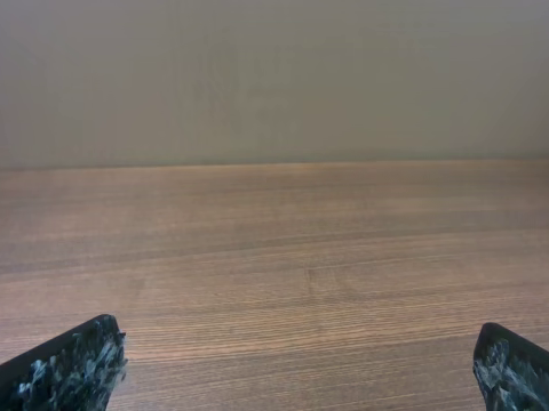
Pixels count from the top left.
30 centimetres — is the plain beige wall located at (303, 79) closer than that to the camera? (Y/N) N
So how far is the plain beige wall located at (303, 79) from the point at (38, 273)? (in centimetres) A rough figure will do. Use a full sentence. In the real scene, the plain beige wall located at (303, 79) and the point at (38, 273) are separated by 43 centimetres, point to point.
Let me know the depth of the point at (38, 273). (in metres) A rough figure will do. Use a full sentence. From the viewpoint of this photo, the point at (38, 273) is 0.39 metres away.
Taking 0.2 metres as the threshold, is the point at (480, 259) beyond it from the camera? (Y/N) Y
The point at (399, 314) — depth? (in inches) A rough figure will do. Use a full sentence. From the viewpoint of this photo, the point at (399, 314) is 13 inches away.
